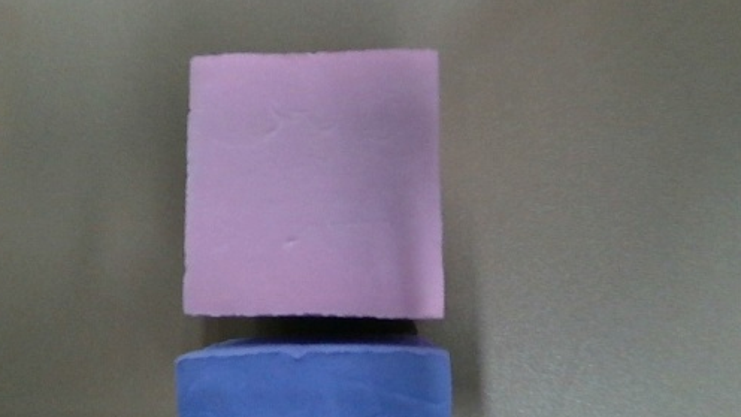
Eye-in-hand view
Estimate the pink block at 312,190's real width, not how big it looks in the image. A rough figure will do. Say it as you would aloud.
Six centimetres
